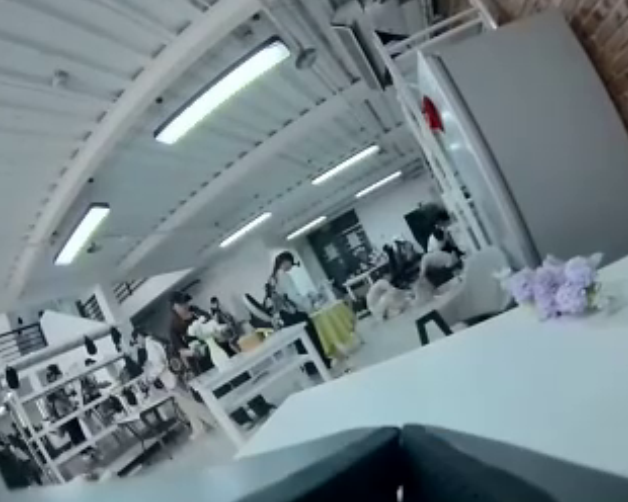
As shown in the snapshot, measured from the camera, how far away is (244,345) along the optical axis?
2.14 m

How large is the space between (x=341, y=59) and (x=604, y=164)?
2877 millimetres

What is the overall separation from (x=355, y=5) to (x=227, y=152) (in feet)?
7.64

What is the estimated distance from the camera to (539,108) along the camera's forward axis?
0.78m

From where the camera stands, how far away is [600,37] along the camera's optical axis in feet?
2.10

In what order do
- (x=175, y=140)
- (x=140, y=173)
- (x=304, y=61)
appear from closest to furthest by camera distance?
1. (x=304, y=61)
2. (x=175, y=140)
3. (x=140, y=173)

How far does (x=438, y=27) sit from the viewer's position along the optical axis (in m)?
1.37

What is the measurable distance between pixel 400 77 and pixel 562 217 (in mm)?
1118

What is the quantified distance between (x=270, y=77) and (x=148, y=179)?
1800 millimetres

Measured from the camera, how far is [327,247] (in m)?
4.66

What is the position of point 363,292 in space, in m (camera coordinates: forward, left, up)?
(4.718, -0.756, -0.648)

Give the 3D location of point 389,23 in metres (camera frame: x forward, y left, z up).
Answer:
(2.067, -0.487, 1.789)

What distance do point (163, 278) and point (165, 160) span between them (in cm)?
241.9

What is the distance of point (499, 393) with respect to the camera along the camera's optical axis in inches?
12.28

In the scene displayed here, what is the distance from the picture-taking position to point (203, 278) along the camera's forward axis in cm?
508.4

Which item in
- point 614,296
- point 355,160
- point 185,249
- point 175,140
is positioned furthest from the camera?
point 185,249

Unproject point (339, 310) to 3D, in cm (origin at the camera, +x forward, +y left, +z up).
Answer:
(371.9, -29.3, -73.0)

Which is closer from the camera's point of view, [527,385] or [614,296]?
[527,385]

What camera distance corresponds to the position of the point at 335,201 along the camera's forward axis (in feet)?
14.72

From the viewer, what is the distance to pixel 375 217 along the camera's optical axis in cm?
437.1

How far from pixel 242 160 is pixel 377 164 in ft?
6.04

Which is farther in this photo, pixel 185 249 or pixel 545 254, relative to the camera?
pixel 185 249

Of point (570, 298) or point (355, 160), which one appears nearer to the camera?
point (570, 298)
